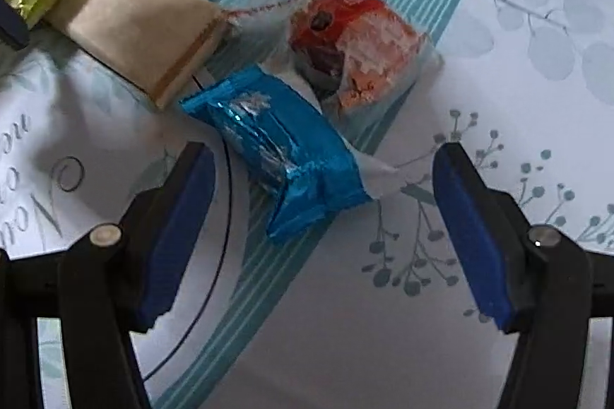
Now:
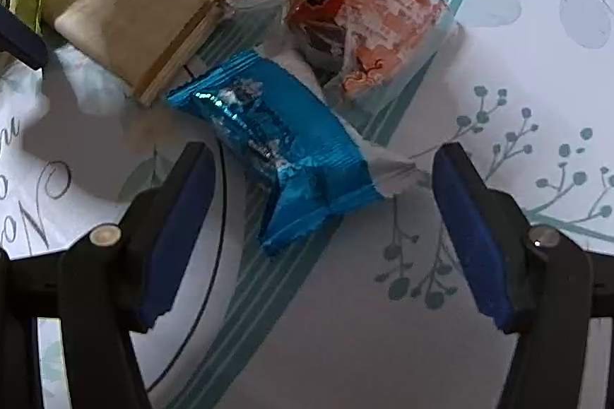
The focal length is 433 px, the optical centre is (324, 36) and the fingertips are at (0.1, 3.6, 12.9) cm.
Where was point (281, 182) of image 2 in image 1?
[288, 182]
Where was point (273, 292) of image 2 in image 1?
[273, 278]
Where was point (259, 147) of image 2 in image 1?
[269, 151]
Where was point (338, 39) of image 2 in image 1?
[337, 62]
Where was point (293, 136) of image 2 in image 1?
[298, 143]
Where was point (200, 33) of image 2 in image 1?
[208, 47]
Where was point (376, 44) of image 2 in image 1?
[369, 69]
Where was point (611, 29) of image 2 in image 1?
[574, 63]
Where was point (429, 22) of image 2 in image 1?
[414, 51]
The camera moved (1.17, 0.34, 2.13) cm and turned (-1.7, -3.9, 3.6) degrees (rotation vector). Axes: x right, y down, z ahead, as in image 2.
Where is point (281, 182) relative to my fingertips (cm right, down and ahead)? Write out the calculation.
In image 1: (288, 182)
Lens distortion: small
With the camera's turn undone = (288, 182) rotated by (1.7, 3.9, -3.6) degrees = (326, 168)
Disparity in x = 326 − 281 = 45 px
Pixels from centre = 326 − 324 = 2 px
Depth = (focal length × move right − pixels from centre × move ahead) ÷ disparity = (433 × 1.17 − 2 × 2.13) ÷ 45 = (506.61 − 4.26) ÷ 45 = 502.35 ÷ 45 = 11.2 cm
Right of the camera ≈ -1.2 cm
Down from the camera ≈ 4.0 cm
Offset = (right, down, depth) − fingertips = (-1.2, 4.0, 11.2) − (0.1, 3.6, 12.9) = (-1.3, 0.4, -1.7) cm
Between the fingers? yes
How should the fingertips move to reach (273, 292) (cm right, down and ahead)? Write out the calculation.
In image 1: (273, 278)
Lens distortion: large, but it has little effect on this depth
With the camera's turn undone = (273, 278) rotated by (1.7, 3.9, -3.6) degrees = (318, 262)
Disparity in x = 318 − 273 = 45 px
Pixels from centre = 318 − 324 = -6 px
Depth = (focal length × move right − pixels from centre × move ahead) ÷ disparity = (433 × 1.17 − (-6) × 2.13) ÷ 45 = (506.61 − (-12.78)) ÷ 45 = 519.39 ÷ 45 = 11.5 cm
Right of the camera ≈ -1.6 cm
Down from the camera ≈ 7.8 cm
Offset = (right, down, depth) − fingertips = (-1.6, 7.8, 11.5) − (0.1, 3.6, 12.9) = (-1.7, 4.2, -1.4) cm
Between the fingers? no
